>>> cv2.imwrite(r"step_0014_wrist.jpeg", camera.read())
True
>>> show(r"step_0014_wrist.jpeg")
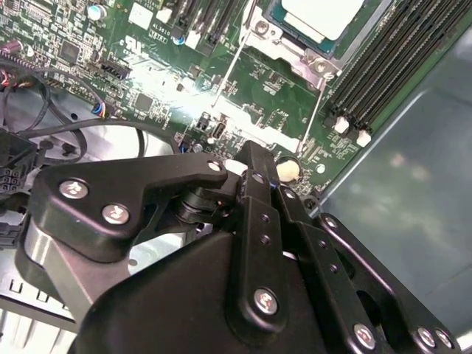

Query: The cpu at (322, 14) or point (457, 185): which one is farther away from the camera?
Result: The cpu at (322, 14)
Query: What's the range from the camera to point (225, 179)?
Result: ~11.5 centimeters
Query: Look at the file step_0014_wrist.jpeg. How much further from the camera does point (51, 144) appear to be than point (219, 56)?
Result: ~5.6 centimeters
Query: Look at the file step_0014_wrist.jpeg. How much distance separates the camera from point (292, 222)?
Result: ~10.6 centimeters
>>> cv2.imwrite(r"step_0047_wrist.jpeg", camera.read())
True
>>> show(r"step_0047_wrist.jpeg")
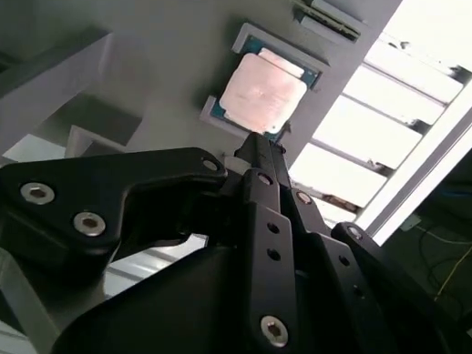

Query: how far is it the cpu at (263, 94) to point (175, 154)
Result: ~12.0 centimeters
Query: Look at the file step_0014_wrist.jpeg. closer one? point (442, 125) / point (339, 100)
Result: Point (442, 125)
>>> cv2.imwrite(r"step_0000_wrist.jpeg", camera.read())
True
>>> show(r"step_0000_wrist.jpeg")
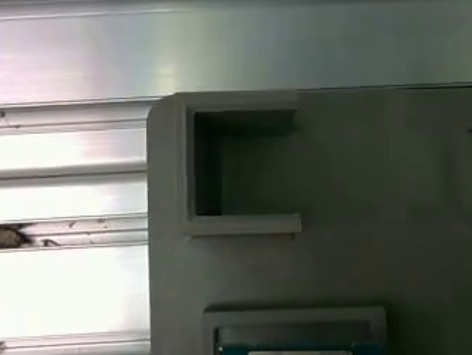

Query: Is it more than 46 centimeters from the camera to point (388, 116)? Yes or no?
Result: No
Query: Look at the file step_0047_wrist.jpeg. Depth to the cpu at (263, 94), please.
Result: ~21.6 centimeters
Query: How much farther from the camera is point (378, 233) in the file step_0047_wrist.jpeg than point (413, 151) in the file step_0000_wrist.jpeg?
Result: 10.9 centimeters
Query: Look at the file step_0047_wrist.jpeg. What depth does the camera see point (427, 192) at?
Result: ~27.4 centimeters
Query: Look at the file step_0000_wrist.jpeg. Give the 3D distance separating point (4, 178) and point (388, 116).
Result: ~13.3 centimeters
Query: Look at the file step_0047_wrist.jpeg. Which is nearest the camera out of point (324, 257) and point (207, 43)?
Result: Point (324, 257)
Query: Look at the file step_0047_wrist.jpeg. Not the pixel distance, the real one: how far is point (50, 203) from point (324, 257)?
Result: ~6.5 centimeters
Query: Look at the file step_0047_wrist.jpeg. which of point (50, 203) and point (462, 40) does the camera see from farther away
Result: Point (462, 40)
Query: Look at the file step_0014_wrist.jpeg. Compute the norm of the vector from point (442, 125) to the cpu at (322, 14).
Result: ~9.9 centimeters
